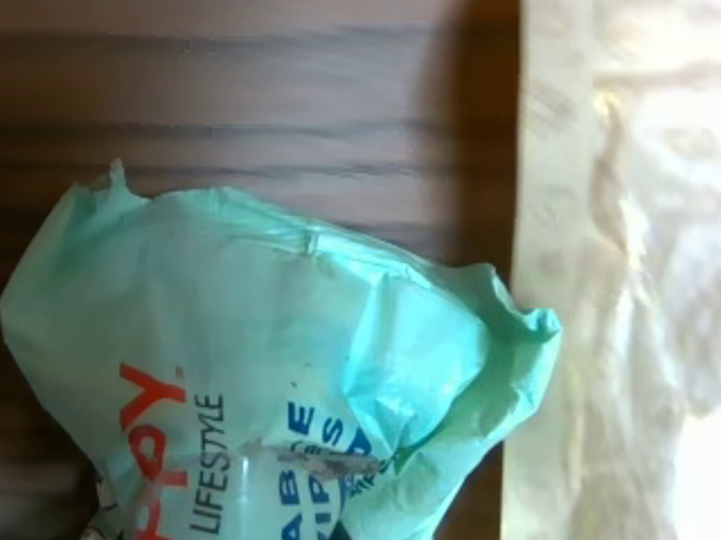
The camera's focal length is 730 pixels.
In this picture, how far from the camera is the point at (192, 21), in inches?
4.0 in
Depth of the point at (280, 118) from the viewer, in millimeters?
107 mm
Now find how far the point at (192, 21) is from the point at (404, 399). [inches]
2.4 in
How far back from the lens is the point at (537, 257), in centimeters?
11.6 cm
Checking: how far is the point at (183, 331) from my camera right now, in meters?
0.085 m
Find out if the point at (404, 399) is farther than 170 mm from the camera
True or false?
false
